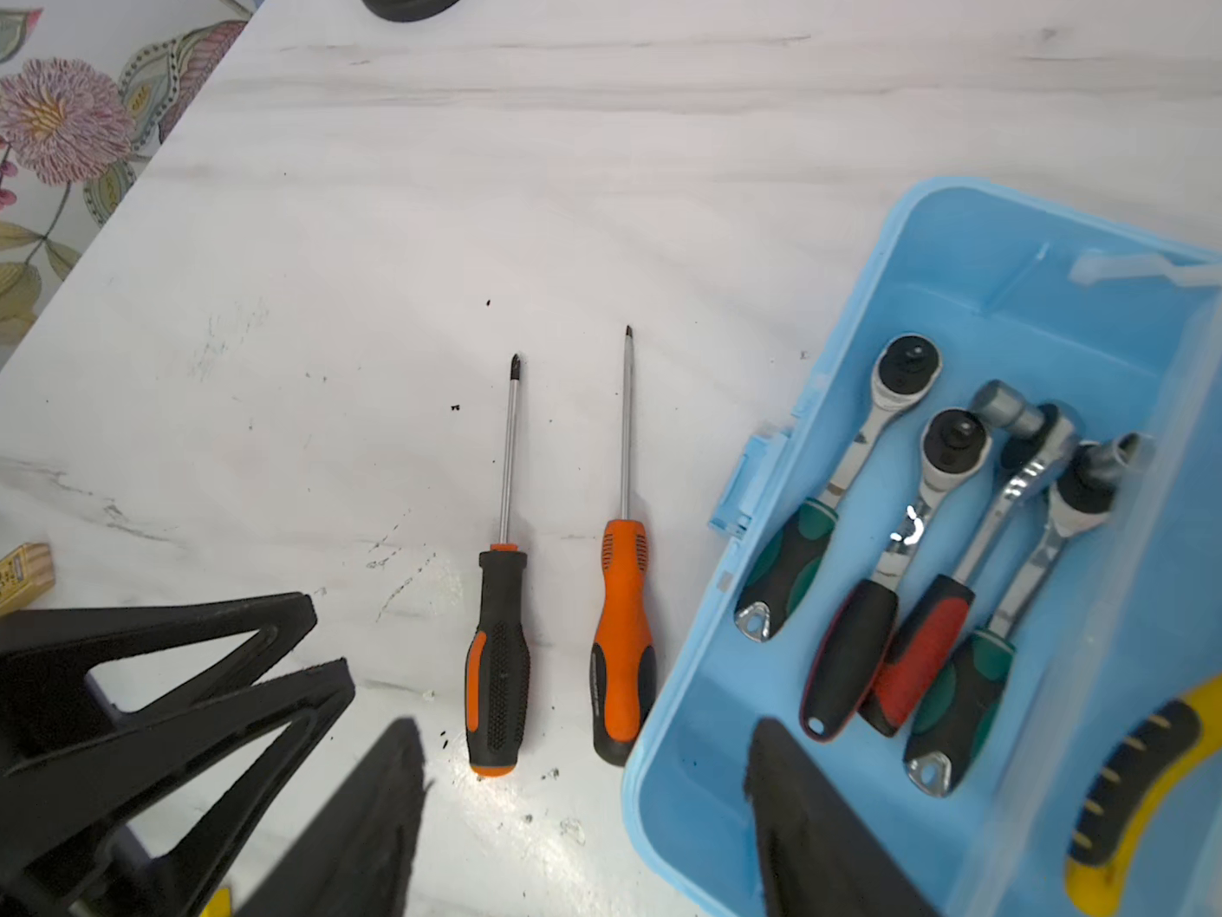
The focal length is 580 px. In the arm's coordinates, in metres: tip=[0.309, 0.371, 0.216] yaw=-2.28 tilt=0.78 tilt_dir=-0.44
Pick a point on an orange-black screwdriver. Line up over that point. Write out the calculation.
Orange-black screwdriver: at (495, 665)
Where the gripper would land: (663, 672)
Offset right in the picture ≈ -0.083 m
Offset up in the picture ≈ -0.001 m
Picture right, in the arm's axes = (cos(yaw), sin(yaw)) = (cos(-2.28), sin(-2.28)) = (-0.651, -0.759)
Picture up, in the arm's axes = (-sin(yaw), cos(yaw)) = (0.759, -0.651)
Move = offset right × picture right + offset up × picture up = -0.083 × (-0.651, -0.759) + (-0.001) × (0.759, -0.651) = (0.053, 0.064) m
Target = tip + move = (0.309, 0.371) + (0.053, 0.064) = (0.362, 0.435) m
Distance to move = √(0.053² + 0.064²) = 0.083 m
Lined up before the move (within 0.02 m)? 0.083 ≥ 0.02, so no
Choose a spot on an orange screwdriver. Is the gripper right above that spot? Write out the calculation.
Orange screwdriver: at (622, 651)
Where the gripper would land: (663, 672)
Offset right in the picture ≈ -0.022 m
Offset up in the picture ≈ 0.005 m
Picture right, in the arm's axes = (cos(yaw), sin(yaw)) = (cos(-2.28), sin(-2.28)) = (-0.651, -0.759)
Picture up, in the arm's axes = (-sin(yaw), cos(yaw)) = (0.759, -0.651)
Move = offset right × picture right + offset up × picture up = -0.022 × (-0.651, -0.759) + 0.005 × (0.759, -0.651) = (0.018, 0.013) m
Target = tip + move = (0.309, 0.371) + (0.018, 0.013) = (0.327, 0.384) m
Distance to move = √(0.018² + 0.013²) = 0.022 m
Lined up (within 0.02 m)? 0.022 ≥ 0.02, so no
